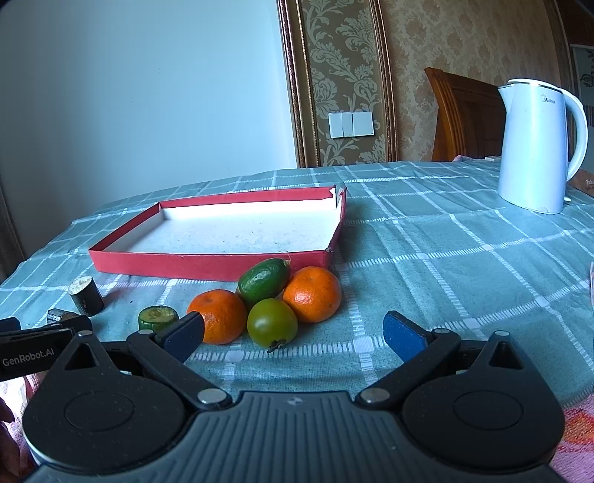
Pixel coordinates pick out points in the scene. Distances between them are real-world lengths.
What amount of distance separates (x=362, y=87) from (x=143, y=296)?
3.183 feet

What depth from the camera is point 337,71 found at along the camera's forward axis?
0.822 metres

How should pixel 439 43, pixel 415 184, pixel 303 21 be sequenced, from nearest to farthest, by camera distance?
1. pixel 415 184
2. pixel 303 21
3. pixel 439 43

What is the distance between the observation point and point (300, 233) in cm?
35.4

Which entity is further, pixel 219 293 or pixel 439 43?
pixel 439 43

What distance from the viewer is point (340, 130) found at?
911 millimetres

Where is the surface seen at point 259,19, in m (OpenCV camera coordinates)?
(-0.124, -0.817, 0.731)

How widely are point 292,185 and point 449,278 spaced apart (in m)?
0.397

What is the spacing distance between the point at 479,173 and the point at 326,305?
0.634m

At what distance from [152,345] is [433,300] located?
0.213 m

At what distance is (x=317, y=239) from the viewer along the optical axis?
0.334 meters

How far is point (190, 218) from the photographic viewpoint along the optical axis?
0.448m

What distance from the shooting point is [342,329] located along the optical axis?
19.9 centimetres

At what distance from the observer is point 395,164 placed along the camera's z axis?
2.223 feet

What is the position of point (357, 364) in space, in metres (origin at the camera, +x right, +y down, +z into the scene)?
(0.042, 0.076, 0.169)

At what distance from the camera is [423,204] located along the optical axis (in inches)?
16.11

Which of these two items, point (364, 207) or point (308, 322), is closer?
point (308, 322)

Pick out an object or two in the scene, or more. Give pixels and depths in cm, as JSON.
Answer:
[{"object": "oval green fruit", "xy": [263, 278], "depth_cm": 20.2}, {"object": "red tray", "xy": [208, 262], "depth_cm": 26.5}, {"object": "green tomato", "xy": [271, 322], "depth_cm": 18.1}, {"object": "tabletop", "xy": [446, 237], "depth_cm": 30.7}]
